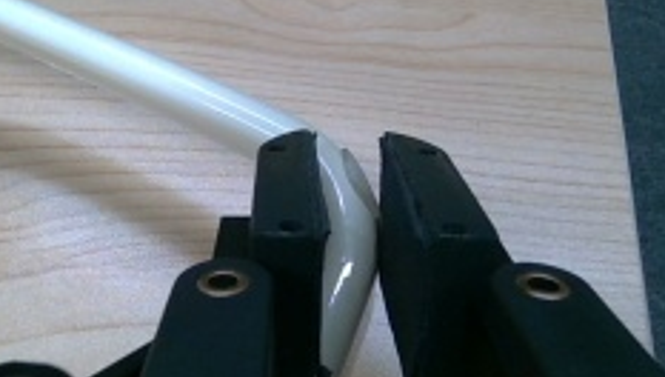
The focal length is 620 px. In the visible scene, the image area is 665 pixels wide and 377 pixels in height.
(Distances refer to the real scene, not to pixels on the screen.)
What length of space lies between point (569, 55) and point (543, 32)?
11mm

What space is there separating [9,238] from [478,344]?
125 mm

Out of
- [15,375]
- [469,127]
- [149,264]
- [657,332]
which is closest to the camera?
[15,375]

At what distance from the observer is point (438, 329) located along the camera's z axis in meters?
0.077

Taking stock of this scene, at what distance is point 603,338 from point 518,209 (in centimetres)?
9.7

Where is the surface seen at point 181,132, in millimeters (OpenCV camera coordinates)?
(-42, -15, 169)

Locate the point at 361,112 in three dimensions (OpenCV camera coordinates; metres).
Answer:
(0.008, -0.021, 0.172)

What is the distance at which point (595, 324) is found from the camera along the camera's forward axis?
6.6 cm

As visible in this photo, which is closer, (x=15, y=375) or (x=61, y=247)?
(x=15, y=375)

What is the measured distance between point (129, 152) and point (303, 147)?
8.6 cm

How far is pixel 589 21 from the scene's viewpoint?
18.9cm

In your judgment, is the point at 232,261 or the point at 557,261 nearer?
the point at 232,261

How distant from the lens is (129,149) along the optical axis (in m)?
0.166

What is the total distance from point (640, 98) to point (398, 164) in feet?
3.299

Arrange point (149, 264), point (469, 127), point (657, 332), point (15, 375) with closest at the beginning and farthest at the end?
point (15, 375) < point (149, 264) < point (469, 127) < point (657, 332)

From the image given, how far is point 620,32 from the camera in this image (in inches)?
40.86

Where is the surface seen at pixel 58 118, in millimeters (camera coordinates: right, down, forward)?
(-78, -20, 171)

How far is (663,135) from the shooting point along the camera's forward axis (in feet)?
3.103

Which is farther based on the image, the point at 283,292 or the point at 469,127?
the point at 469,127

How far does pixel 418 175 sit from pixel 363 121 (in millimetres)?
83

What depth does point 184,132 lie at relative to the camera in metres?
0.169

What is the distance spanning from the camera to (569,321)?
2.60 inches

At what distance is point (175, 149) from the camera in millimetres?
166
